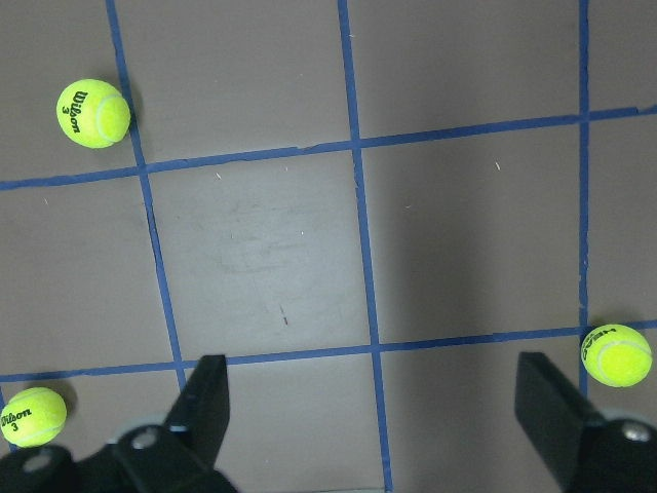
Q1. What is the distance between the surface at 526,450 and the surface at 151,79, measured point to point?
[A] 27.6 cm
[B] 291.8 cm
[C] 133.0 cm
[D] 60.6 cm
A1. D

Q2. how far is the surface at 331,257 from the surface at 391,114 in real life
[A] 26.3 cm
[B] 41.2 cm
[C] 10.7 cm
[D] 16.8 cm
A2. D

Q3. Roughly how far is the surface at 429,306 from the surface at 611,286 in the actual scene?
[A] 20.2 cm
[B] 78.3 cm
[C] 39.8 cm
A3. A

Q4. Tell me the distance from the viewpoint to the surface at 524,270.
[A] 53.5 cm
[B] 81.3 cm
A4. A

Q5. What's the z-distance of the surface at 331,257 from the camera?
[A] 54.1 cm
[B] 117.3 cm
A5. A

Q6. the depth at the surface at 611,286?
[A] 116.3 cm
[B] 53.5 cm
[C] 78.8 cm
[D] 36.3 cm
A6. B

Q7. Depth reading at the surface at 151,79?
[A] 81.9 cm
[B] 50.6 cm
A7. B

